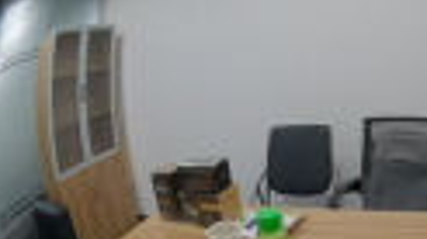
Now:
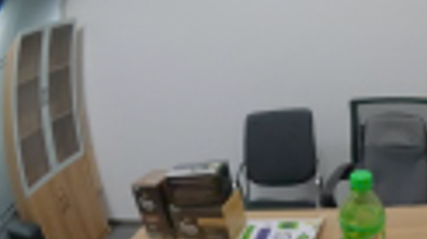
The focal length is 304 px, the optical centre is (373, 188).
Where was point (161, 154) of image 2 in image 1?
[193, 158]
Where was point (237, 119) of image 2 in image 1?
[263, 132]
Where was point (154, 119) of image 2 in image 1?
[188, 126]
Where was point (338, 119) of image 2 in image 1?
[354, 136]
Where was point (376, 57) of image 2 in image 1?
[395, 78]
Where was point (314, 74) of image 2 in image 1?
[336, 93]
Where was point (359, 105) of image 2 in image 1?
[372, 123]
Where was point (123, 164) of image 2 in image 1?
[156, 165]
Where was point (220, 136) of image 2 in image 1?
[248, 147]
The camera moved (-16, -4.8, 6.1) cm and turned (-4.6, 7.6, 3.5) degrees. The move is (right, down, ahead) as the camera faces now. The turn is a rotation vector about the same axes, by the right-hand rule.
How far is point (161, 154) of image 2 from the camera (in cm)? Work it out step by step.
Match in image 1: (193, 158)
Lens distortion: too large to triangulate
Depth by eye ≈ 172.2 cm
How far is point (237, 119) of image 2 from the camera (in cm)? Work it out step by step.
Match in image 1: (263, 132)
Lens distortion: too large to triangulate
Depth by eye ≈ 170.3 cm
